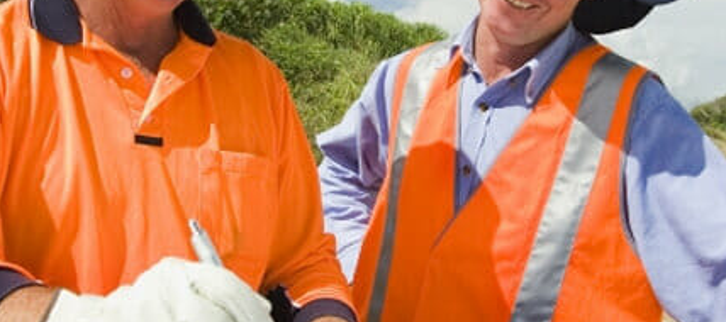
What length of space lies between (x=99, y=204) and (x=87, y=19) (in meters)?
0.39

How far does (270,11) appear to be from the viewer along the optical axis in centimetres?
1546

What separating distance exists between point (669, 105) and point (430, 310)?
2.57ft

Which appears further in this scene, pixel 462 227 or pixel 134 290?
pixel 462 227

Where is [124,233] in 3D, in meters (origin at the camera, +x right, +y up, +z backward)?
(-0.41, -0.12, -2.05)

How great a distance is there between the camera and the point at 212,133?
7.32 ft

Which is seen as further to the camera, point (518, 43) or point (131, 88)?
point (518, 43)

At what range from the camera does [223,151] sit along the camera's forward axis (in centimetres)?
223

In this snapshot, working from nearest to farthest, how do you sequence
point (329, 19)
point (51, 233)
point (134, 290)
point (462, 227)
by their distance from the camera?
point (134, 290), point (51, 233), point (462, 227), point (329, 19)

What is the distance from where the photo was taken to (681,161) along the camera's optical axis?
2.80 metres

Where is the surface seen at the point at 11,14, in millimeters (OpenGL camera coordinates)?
(-642, 268, -2150)

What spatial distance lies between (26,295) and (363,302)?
1517 millimetres

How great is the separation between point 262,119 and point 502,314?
91 cm

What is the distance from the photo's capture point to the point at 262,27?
15.0 meters

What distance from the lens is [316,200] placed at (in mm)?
2491

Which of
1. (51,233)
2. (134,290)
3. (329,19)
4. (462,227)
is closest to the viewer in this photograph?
(134,290)

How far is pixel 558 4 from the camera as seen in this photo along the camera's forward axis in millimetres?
3048

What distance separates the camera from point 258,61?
248cm

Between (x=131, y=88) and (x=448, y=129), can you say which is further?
(x=448, y=129)

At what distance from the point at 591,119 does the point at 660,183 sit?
0.77 ft

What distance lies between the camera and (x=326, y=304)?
2.37 metres

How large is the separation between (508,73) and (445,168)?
1.02 feet

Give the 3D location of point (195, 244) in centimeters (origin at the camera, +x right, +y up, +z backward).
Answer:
(-25, -13, -180)
